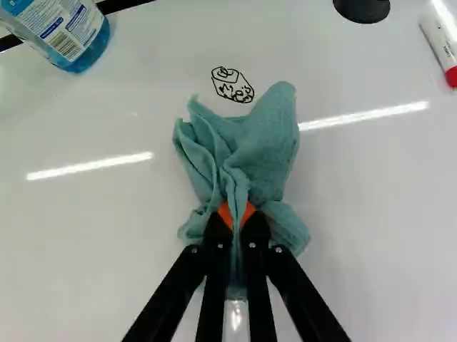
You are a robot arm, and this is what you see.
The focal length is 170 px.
1. How long would the small black pen drawing near column 233, row 85 be if I held it up to a ruler in mm? Roughly is fine. Leave out the unit.
69
2. Tell me the distance from the camera to the small black pen drawing near column 233, row 85. Answer in mm. Roughly is fine. Leave out the unit.
247
